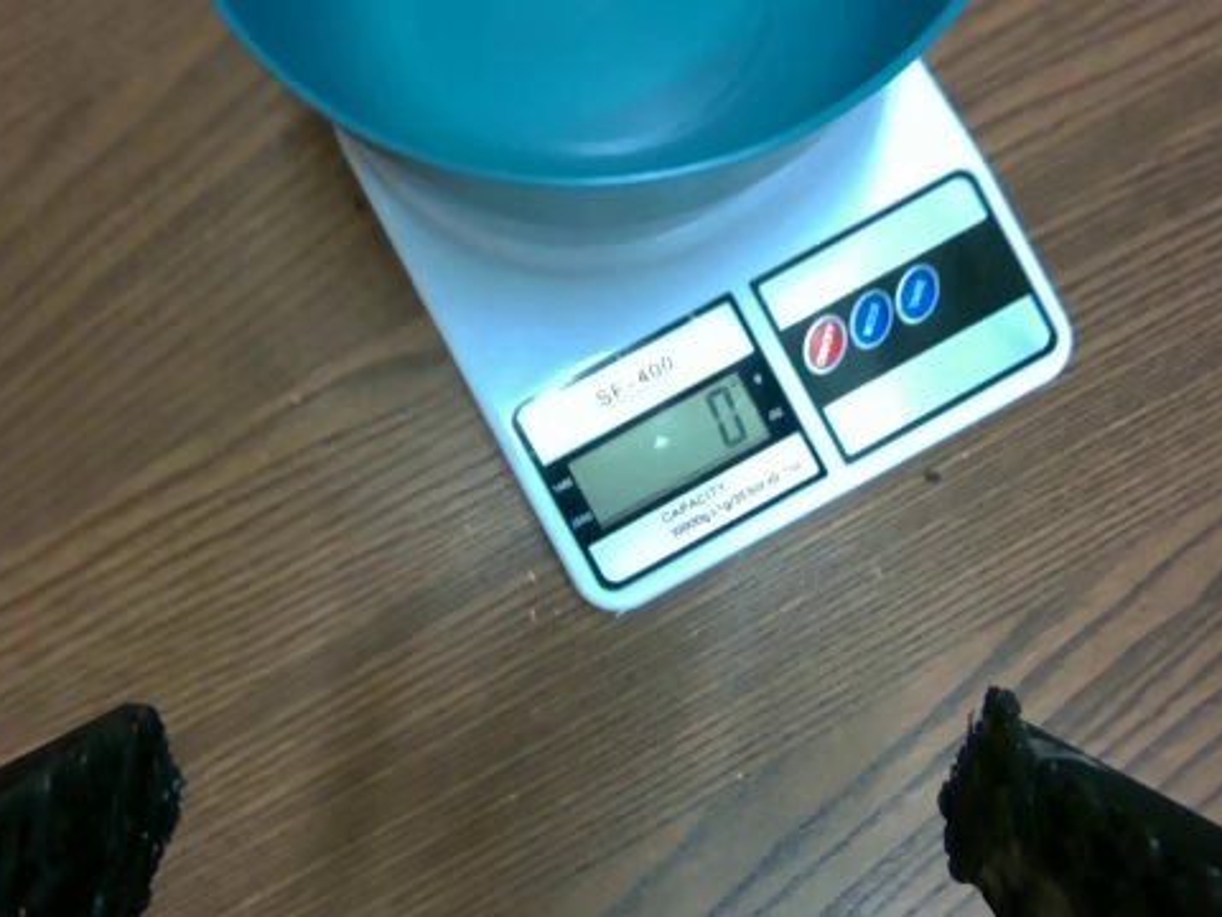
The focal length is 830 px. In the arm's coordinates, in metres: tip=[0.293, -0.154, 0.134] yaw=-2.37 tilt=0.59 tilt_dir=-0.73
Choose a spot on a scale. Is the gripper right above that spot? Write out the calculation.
Scale: at (719, 355)
Going straight down, the gripper lands at: (596, 643)
Offset right in the image ≈ 0.032 m
Offset up in the image ≈ 0.079 m
Image right, in the arm's axes = (cos(yaw), sin(yaw)) = (cos(-2.37), sin(-2.37)) = (-0.717, -0.697)
Image up, in the arm's axes = (-sin(yaw), cos(yaw)) = (0.697, -0.717)
Move = offset right × image right + offset up × image up = 0.032 × (-0.717, -0.697) + 0.079 × (0.697, -0.717) = (0.032, -0.079) m
Target = tip + move = (0.293, -0.154) + (0.032, -0.079) = (0.325, -0.233) m
Length of the move = √(0.032² + (-0.079)²) = 0.085 m
Lined up (within 0.02 m)? 0.085 ≥ 0.02, so no
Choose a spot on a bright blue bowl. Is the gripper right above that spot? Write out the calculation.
Bright blue bowl: at (566, 92)
Going straight down, the gripper lands at: (596, 643)
Offset right in the image ≈ -0.008 m
Offset up in the image ≈ 0.145 m
Image right, in the arm's axes = (cos(yaw), sin(yaw)) = (cos(-2.37), sin(-2.37)) = (-0.717, -0.697)
Image up, in the arm's axes = (-sin(yaw), cos(yaw)) = (0.697, -0.717)
Move = offset right × image right + offset up × image up = -0.008 × (-0.717, -0.697) + 0.145 × (0.697, -0.717) = (0.107, -0.098) m
Target = tip + move = (0.293, -0.154) + (0.107, -0.098) = (0.400, -0.252) m
Length of the move = √(0.107² + (-0.098)²) = 0.145 m
Lined up (within 0.02 m)? 0.145 ≥ 0.02, so no
